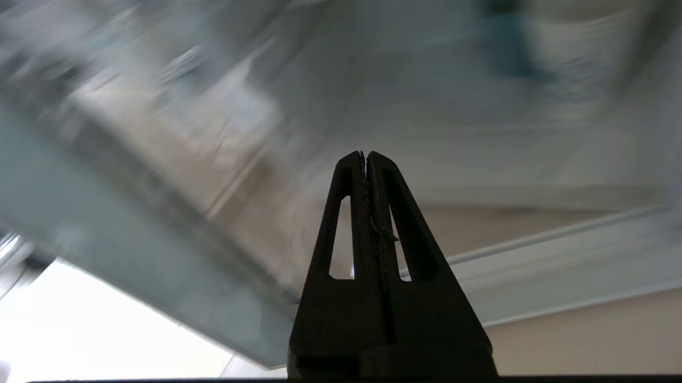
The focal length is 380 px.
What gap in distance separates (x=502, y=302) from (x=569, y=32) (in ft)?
0.70

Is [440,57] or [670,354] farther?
[440,57]

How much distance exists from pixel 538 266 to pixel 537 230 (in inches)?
1.28

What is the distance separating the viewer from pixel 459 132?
0.39 meters

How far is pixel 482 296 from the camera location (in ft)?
1.07

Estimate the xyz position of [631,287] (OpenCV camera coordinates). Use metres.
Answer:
(0.219, 0.072, 0.288)

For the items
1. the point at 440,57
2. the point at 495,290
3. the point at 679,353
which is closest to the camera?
the point at 679,353

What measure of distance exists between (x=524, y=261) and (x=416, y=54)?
26.9cm

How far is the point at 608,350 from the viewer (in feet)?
0.89

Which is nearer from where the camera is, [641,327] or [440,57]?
[641,327]

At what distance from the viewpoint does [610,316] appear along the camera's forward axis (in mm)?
283

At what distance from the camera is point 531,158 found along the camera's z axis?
1.121 ft

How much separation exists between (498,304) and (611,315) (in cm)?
7.8

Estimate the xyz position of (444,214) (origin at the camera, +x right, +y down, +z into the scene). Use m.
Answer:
(0.104, 0.023, 0.382)

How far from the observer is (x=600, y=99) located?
0.32 metres

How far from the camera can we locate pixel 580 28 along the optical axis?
265mm

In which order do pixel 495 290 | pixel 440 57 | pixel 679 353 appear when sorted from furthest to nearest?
1. pixel 440 57
2. pixel 495 290
3. pixel 679 353

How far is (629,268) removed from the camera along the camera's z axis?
0.29m

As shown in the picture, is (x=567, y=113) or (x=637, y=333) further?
(x=567, y=113)

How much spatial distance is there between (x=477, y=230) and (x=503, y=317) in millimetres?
82

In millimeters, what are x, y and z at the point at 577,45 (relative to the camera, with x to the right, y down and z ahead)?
(175, -108, 279)

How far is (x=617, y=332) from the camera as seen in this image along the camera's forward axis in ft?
0.91

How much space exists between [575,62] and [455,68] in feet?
0.48
